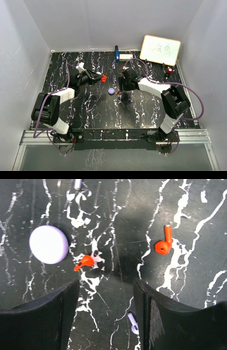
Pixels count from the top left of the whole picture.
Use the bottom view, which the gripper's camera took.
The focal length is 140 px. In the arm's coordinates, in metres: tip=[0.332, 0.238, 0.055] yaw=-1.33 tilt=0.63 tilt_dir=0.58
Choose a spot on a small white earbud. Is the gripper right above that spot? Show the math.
Small white earbud: pixel (133, 324)
Spot straight below the gripper: (113, 270)
Error right in the image ≈ 0.029 m
Error up in the image ≈ -0.077 m
Image right, in the arm's axes = (cos(yaw), sin(yaw)) = (cos(-1.33), sin(-1.33)) = (0.238, -0.971)
Image up, in the arm's axes = (-sin(yaw), cos(yaw)) = (0.971, 0.238)
Move = error right × image right + error up × image up = 0.029 × (0.238, -0.971) + (-0.077) × (0.971, 0.238) = (-0.068, -0.046) m
Goal = tip + move = (0.332, 0.238) + (-0.068, -0.046) = (0.264, 0.192) m
Distance to move = √((-0.068)² + (-0.046)²) = 0.082 m
Lined up (within 0.02 m)? 0.082 ≥ 0.02, so no
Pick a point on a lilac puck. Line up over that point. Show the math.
Lilac puck: pixel (48, 244)
Spot straight below the gripper: (113, 270)
Error right in the image ≈ -0.076 m
Error up in the image ≈ 0.035 m
Image right, in the arm's axes = (cos(yaw), sin(yaw)) = (cos(-1.33), sin(-1.33)) = (0.238, -0.971)
Image up, in the arm's axes = (-sin(yaw), cos(yaw)) = (0.971, 0.238)
Move = error right × image right + error up × image up = -0.076 × (0.238, -0.971) + 0.035 × (0.971, 0.238) = (0.016, 0.082) m
Goal = tip + move = (0.332, 0.238) + (0.016, 0.082) = (0.348, 0.320) m
Distance to move = √(0.016² + 0.082²) = 0.084 m
Lined up already (within 0.02 m)? 0.084 ≥ 0.02, so no
